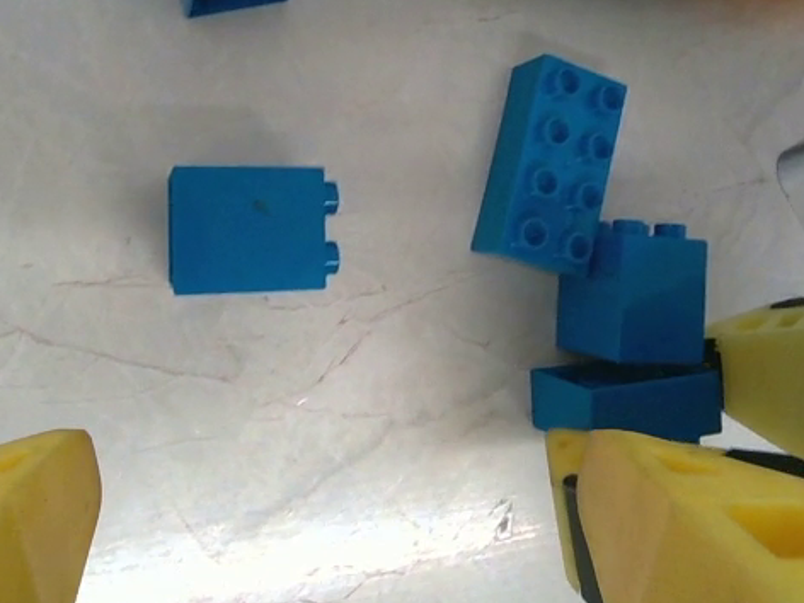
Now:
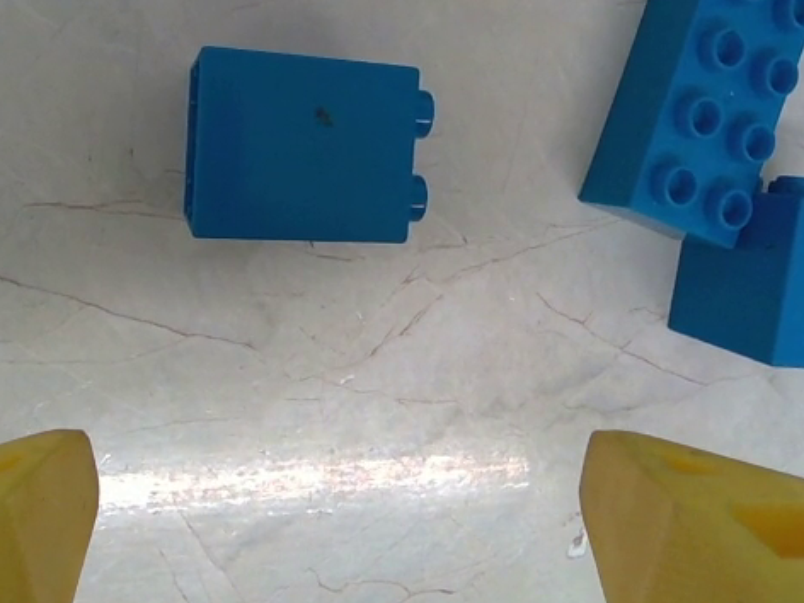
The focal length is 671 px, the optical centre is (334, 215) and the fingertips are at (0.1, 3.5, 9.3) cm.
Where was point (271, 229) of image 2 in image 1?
[229, 287]
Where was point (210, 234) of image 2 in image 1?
[184, 293]
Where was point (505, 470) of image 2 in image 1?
[435, 470]
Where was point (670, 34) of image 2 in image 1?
[518, 123]
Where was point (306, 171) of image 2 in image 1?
[249, 245]
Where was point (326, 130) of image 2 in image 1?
[261, 215]
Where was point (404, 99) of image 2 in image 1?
[315, 189]
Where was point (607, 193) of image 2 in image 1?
[489, 243]
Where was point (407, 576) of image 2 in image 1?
[365, 561]
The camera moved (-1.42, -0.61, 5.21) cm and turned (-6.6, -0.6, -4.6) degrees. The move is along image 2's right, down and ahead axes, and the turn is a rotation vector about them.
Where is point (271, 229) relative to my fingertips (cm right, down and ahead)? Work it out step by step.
In image 1: (229, 287)
Lens distortion: small
Corrected for the turn = (229, 287) rotated by (6.6, 0.6, 4.6) degrees = (234, 201)
Disparity in x = 234 - 271 = -37 px
Pixels from centre = 234 - 334 = -100 px
Depth = (focal length · move right - pixels from centre · move ahead) / disparity = (671 · (-1.42) - (-100) · 5.21) / (-37) = (-952.82 - (-521)) / (-37) = -431.82 / (-37) = 11.7 cm
Right of the camera = (x - centre x) · depth / focal length = (271 - 334) · 11.7 / 671 = -1.1 cm
Down from the camera = (y - centre y) · depth / focal length = (229 - 215) · 11.7 / 671 = 0.2 cm
From the fingertips = (right, down, depth) - fingertips = (-1.1, 0.2, 11.7) - (0.1, 3.5, 9.3) = (-1.2, -3.3, 2.4) cm
Between the fingers? no
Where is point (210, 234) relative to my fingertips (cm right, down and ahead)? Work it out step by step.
In image 1: (184, 293)
Lens distortion: small
Corrected for the turn = (184, 293) rotated by (6.6, 0.6, 4.6) degrees = (190, 203)
Disparity in y = 203 - 234 = -31 px
Pixels from centre = 203 - 215 = -12 px
Depth = (focal length · move down - pixels from centre · move ahead) / disparity = (671 · (-0.61) - (-12) · 5.21) / (-31) = (-409.31 - (-62.52)) / (-31) = -346.79 / (-31) = 11.2 cm
Right of the camera = (x - centre x) · depth / focal length = (210 - 334) · 11.2 / 671 = -2.1 cm
Down from the camera = (y - centre y) · depth / focal length = (234 - 215) · 11.2 / 671 = 0.3 cm
From the fingertips = (right, down, depth) - fingertips = (-2.1, 0.3, 11.2) - (0.1, 3.5, 9.3) = (-2.2, -3.2, 1.9) cm
Between the fingers? no
